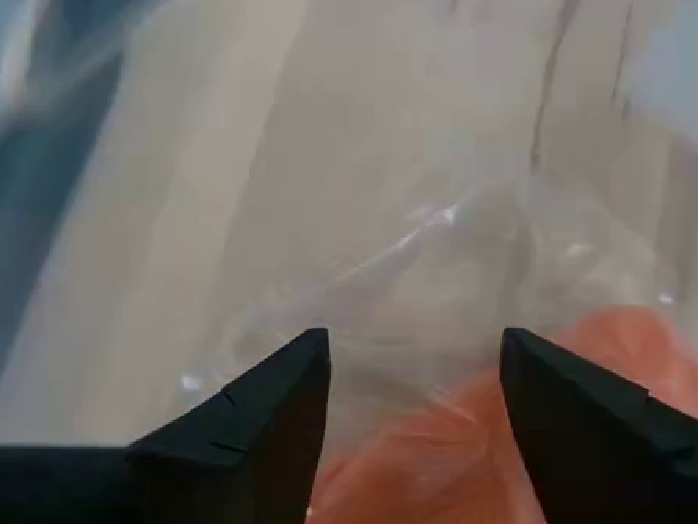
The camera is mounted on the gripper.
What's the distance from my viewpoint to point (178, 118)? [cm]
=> 18.0 cm.
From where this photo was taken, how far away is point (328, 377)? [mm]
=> 103 mm.
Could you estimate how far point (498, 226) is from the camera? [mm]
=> 169 mm.
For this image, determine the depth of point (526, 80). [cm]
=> 18.1 cm.
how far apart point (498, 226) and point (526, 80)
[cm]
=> 5.6 cm.
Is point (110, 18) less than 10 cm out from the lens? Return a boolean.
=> False
